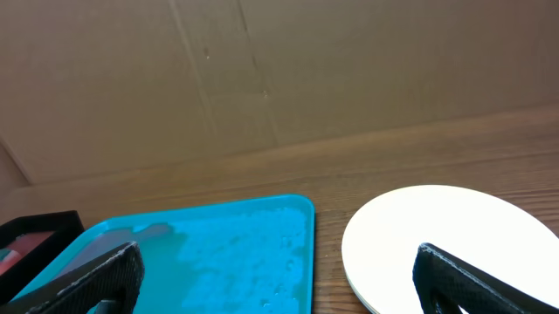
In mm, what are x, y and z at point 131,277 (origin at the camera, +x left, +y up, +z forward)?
(46, -38, 89)

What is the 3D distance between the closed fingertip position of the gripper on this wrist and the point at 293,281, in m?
0.235

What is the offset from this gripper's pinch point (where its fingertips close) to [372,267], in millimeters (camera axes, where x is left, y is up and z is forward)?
(-97, -78, 190)

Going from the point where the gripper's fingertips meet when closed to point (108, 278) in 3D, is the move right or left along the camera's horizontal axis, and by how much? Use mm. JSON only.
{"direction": "left", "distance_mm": 46}

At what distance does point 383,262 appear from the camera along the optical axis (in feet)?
0.949

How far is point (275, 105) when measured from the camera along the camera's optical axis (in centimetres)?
61.9

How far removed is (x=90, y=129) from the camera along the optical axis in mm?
746

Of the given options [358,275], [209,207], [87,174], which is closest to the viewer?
[358,275]

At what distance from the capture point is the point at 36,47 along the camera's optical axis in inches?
26.33

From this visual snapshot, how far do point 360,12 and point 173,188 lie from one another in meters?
0.505

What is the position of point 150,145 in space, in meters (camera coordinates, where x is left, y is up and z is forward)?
(0.326, 0.028, 0.730)

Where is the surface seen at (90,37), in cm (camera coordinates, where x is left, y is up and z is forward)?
(42.1, 26.6, 63.3)

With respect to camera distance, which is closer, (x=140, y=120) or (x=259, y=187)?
(x=259, y=187)

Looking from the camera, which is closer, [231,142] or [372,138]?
[372,138]

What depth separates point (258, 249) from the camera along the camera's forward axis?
14.37 inches

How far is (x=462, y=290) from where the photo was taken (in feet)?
0.234

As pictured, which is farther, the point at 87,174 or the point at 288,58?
the point at 87,174

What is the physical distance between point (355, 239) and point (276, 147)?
37.3cm

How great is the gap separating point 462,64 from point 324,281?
470mm

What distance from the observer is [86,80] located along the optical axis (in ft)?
2.245

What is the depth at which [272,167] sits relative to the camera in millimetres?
575

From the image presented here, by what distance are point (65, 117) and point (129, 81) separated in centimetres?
24.2

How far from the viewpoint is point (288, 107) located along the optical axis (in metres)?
0.616

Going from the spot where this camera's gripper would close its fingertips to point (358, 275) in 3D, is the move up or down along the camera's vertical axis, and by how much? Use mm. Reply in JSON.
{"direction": "down", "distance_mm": 80}

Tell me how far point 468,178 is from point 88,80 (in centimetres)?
80.8

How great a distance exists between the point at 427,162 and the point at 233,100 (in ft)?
1.333

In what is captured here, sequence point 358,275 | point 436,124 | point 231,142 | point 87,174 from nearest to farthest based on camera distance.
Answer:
point 358,275
point 436,124
point 231,142
point 87,174
